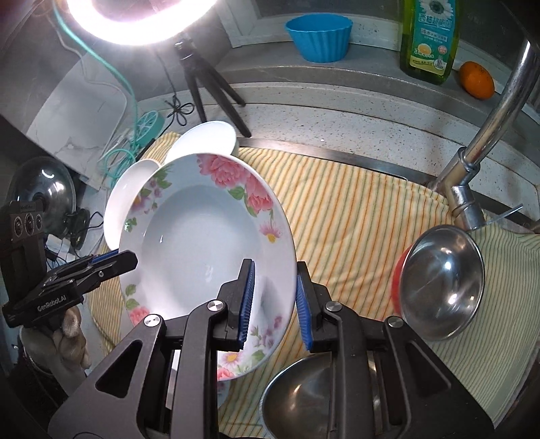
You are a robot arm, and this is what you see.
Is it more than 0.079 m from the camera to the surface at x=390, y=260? yes
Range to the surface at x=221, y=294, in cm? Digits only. 8.8
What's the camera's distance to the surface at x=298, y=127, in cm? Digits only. 31.5
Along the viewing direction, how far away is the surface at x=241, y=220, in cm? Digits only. 13.5
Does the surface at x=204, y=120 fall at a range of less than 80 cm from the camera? yes
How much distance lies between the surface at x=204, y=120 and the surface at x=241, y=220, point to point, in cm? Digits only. 29.9
